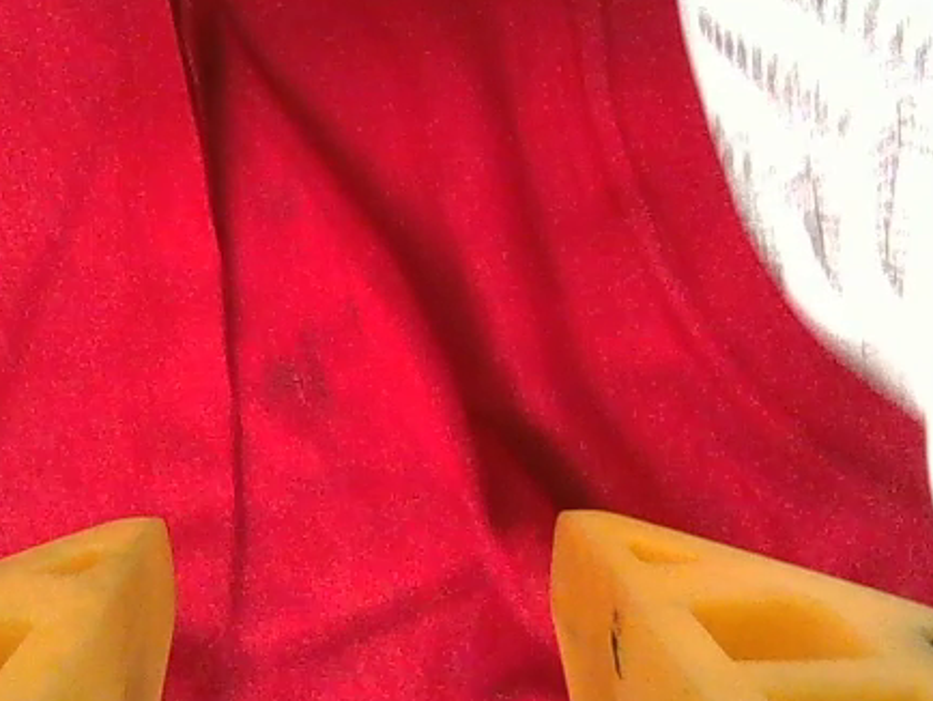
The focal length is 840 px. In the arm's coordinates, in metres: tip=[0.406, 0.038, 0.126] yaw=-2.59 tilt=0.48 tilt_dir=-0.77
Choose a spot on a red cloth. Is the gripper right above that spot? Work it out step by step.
Red cloth: at (377, 293)
Where the gripper would land: (413, 396)
Offset right in the image ≈ -0.008 m
Offset up in the image ≈ 0.025 m
Image right, in the arm's axes = (cos(yaw), sin(yaw)) = (cos(-2.59), sin(-2.59)) = (-0.852, -0.524)
Image up, in the arm's axes = (-sin(yaw), cos(yaw)) = (0.524, -0.852)
Move = offset right × image right + offset up × image up = -0.008 × (-0.852, -0.524) + 0.025 × (0.524, -0.852) = (0.020, -0.017) m
Goal = tip + move = (0.406, 0.038) + (0.020, -0.017) = (0.426, 0.021) m
Distance to move = √(0.020² + (-0.017)²) = 0.026 m
Lined up (within 0.02 m)? 0.026 ≥ 0.02, so no
